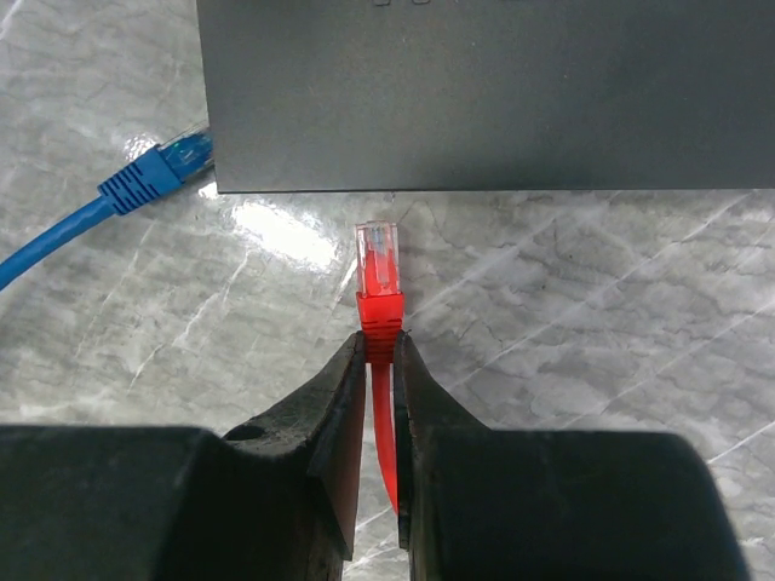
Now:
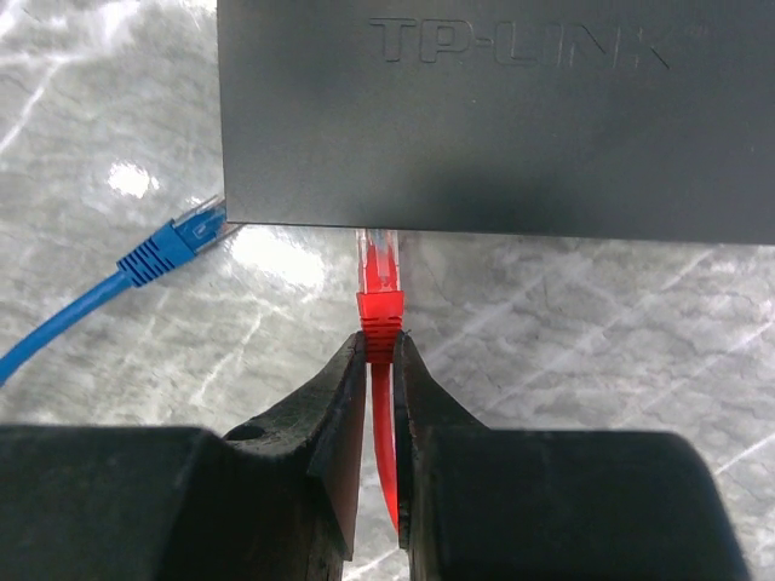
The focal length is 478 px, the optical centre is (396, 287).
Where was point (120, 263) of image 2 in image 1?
[101, 187]
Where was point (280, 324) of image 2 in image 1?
[268, 263]
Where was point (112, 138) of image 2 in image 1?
[95, 54]
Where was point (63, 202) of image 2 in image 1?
[45, 123]
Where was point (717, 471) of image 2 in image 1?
[736, 445]
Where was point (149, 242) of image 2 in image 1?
[132, 166]
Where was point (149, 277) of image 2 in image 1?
[132, 205]
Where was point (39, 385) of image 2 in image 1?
[20, 320]
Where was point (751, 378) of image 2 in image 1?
out of view
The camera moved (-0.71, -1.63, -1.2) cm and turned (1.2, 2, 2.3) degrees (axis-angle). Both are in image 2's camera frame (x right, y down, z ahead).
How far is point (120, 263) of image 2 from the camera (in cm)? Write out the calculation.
Same point in image 1: (101, 187)
Lens distortion: small
Without the rotation = (101, 187) rotated by (-1.2, -2, -2.3) degrees = (75, 208)
Disparity in y = 208 − 263 = -55 px
Pixels from centre = 208 − 287 = -79 px
Depth = (focal length × move down − pixels from centre × move ahead) ÷ disparity = (478 × (-1.63) − (-79) × (-1.2)) ÷ (-55) = (-779.14 − 94.8) ÷ (-55) = -873.94 ÷ (-55) = 15.9 cm
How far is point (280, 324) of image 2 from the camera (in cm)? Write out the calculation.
Same point in image 1: (268, 263)
Lens distortion: small
Without the rotation = (268, 263) rotated by (-1.2, -2, -2.3) degrees = (249, 278)
Disparity in y = 278 − 324 = -46 px
Pixels from centre = 278 − 287 = -9 px
Depth = (focal length × move down − pixels from centre × move ahead) ÷ disparity = (478 × (-1.63) − (-9) × (-1.2)) ÷ (-46) = (-779.14 − 10.8) ÷ (-46) = -789.94 ÷ (-46) = 17.2 cm
